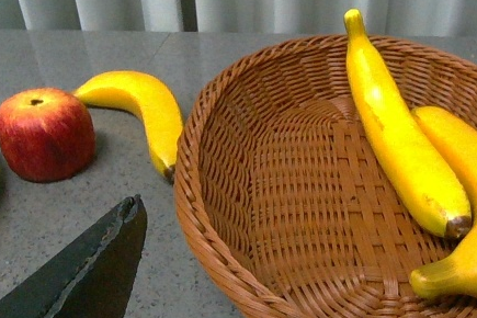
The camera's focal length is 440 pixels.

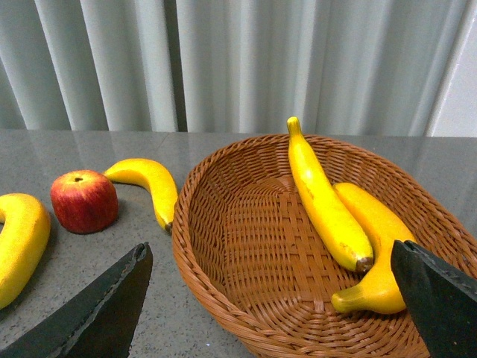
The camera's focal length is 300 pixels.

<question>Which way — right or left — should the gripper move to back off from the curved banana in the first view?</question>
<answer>left</answer>
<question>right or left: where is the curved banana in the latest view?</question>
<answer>right</answer>
